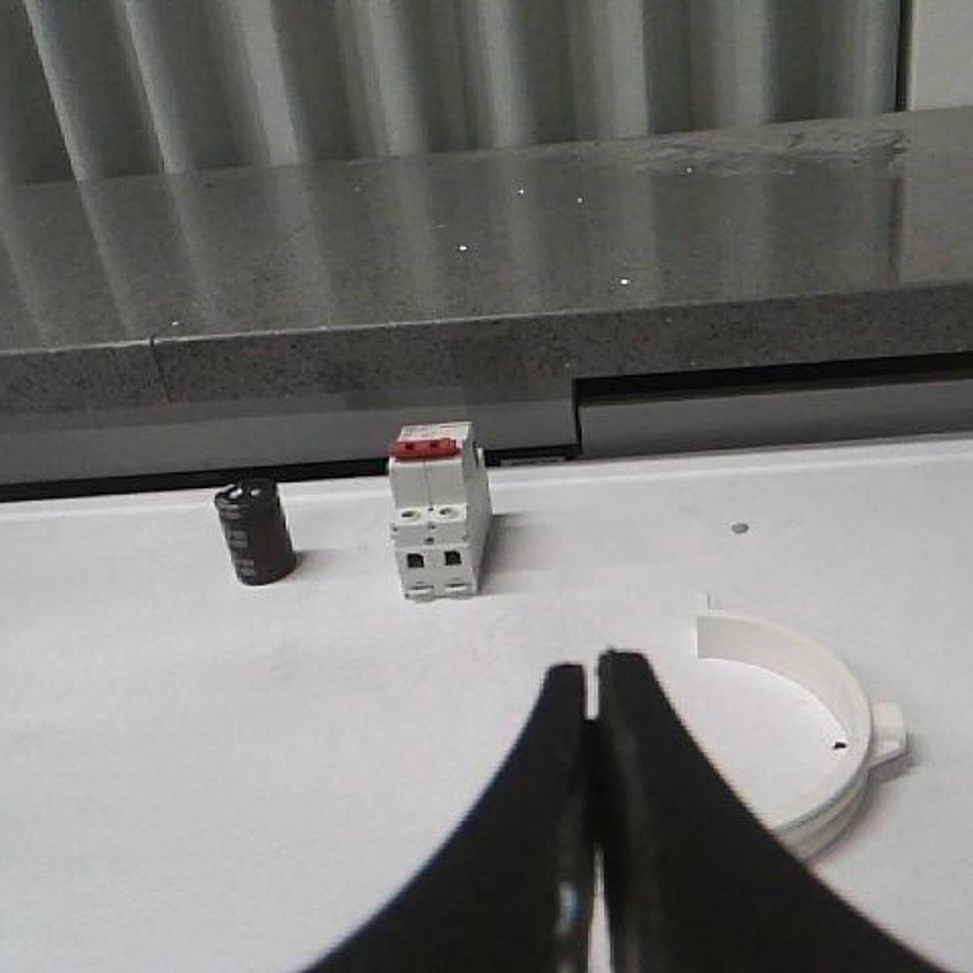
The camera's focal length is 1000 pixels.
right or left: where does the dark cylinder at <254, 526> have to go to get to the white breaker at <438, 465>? right
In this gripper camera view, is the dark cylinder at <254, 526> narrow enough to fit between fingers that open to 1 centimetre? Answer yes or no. no
